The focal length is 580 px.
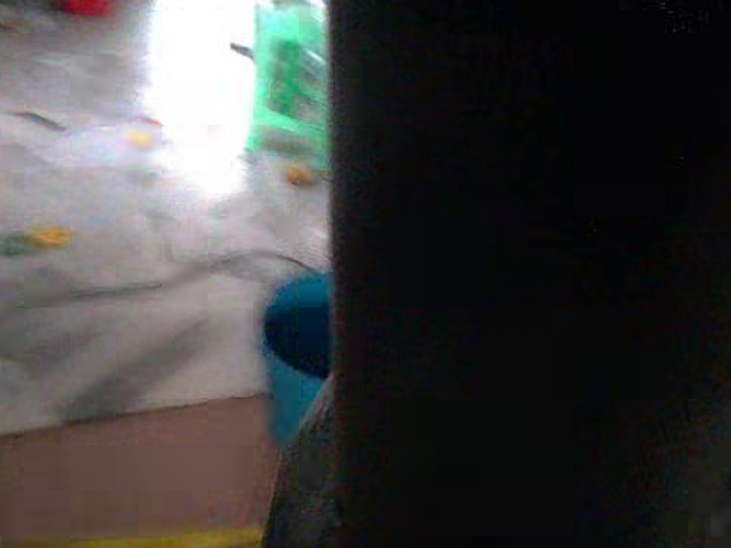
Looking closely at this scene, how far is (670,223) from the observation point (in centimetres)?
5.4

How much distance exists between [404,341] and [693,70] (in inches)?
1.45

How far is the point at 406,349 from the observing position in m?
0.060

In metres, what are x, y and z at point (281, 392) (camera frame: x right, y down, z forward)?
(-0.123, 0.172, 0.841)

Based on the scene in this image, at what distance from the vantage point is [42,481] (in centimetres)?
85.0

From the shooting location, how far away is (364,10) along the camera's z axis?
0.169ft

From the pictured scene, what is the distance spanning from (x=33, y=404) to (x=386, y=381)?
3.428ft

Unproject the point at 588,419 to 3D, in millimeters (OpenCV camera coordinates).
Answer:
(24, 16, 61)

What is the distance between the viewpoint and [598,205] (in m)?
0.054

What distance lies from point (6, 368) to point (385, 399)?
1111 mm

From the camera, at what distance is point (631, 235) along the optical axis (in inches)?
2.14

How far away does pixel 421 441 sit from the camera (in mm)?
64

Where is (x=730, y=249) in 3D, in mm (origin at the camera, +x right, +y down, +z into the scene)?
(35, -2, 53)

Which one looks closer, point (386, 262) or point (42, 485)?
point (386, 262)

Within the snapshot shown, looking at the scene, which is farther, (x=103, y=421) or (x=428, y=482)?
(x=103, y=421)

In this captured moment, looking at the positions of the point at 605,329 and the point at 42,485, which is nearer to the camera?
the point at 605,329

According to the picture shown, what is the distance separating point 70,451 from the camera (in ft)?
2.910

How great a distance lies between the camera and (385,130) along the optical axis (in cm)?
5.4

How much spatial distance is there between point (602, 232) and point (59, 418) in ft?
3.390
